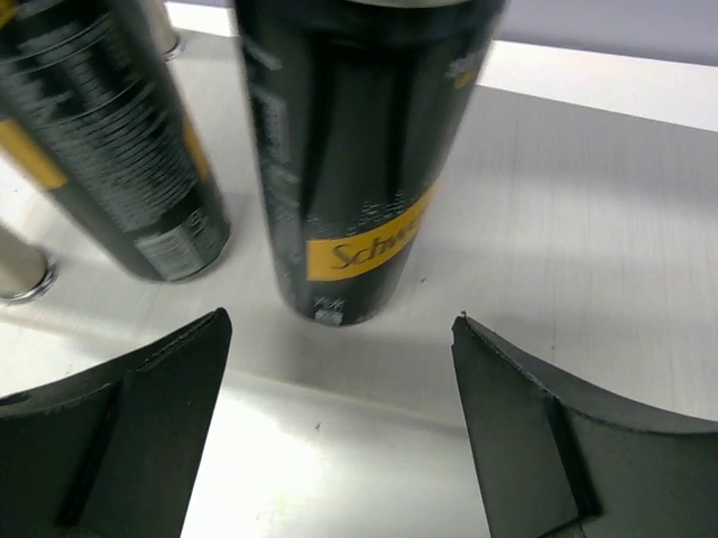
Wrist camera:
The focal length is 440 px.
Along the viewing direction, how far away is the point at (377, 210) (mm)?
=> Roughly 119 mm.
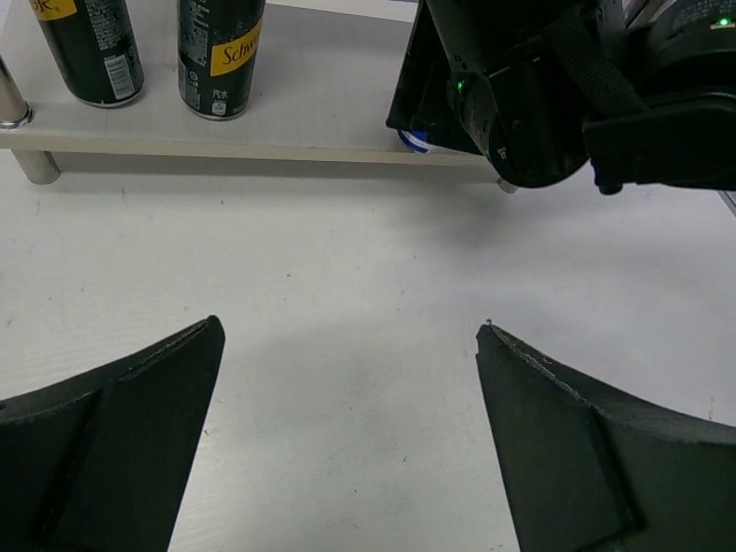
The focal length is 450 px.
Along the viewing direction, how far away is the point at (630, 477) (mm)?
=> Roughly 64 mm.
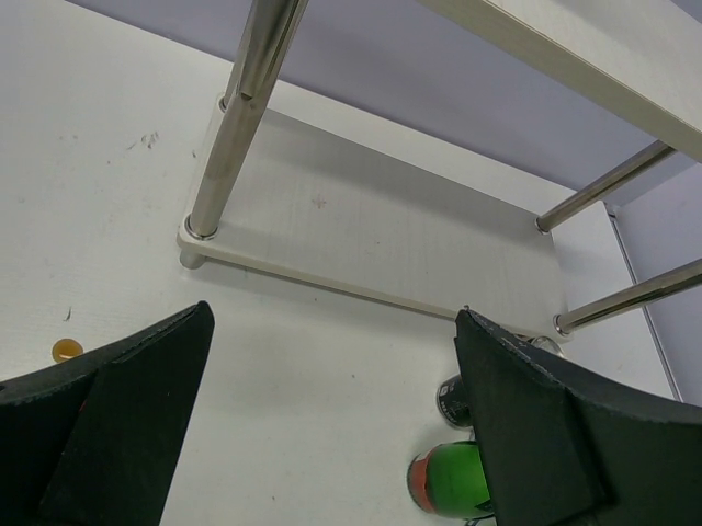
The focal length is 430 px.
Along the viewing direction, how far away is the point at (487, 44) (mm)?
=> Roughly 581 mm.
